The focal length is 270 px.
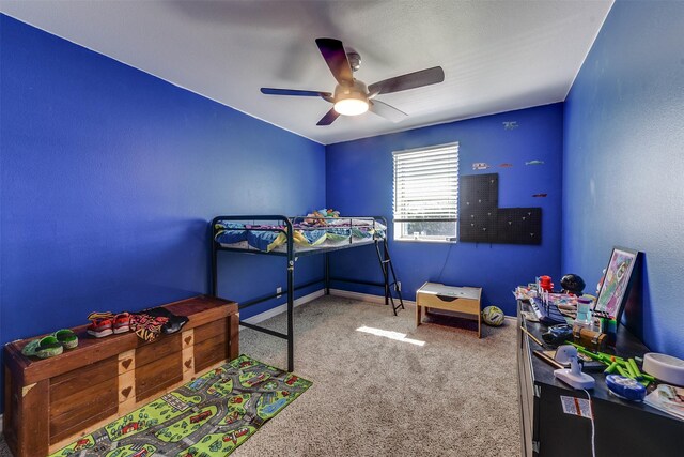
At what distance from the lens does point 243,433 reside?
1579mm

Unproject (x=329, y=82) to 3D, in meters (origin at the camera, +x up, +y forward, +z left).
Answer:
(1.31, 2.46, 0.11)

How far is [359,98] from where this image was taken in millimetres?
1948

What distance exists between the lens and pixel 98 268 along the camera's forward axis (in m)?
2.01

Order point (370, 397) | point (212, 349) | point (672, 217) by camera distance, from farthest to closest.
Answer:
point (212, 349), point (370, 397), point (672, 217)

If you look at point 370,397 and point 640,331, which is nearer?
point 640,331

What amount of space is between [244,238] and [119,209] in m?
0.95

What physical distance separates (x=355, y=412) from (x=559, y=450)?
1166 millimetres

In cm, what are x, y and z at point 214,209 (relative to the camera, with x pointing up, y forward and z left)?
(20, 284, 133)

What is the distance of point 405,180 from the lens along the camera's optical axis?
12.7 ft

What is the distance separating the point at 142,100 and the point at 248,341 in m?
2.39

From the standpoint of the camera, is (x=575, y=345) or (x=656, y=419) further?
(x=575, y=345)

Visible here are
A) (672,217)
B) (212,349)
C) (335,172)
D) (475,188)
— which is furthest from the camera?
(335,172)

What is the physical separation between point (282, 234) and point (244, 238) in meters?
0.43

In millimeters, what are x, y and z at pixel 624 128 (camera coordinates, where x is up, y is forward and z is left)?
(508, 1392, -1444)

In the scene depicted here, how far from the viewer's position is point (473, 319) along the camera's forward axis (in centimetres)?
328

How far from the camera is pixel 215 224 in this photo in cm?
276

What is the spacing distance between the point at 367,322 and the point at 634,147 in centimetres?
271

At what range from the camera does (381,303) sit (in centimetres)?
399

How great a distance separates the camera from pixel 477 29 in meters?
1.79

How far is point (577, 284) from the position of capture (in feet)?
5.33

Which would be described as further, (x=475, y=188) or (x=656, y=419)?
(x=475, y=188)

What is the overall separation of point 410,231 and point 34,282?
366 centimetres
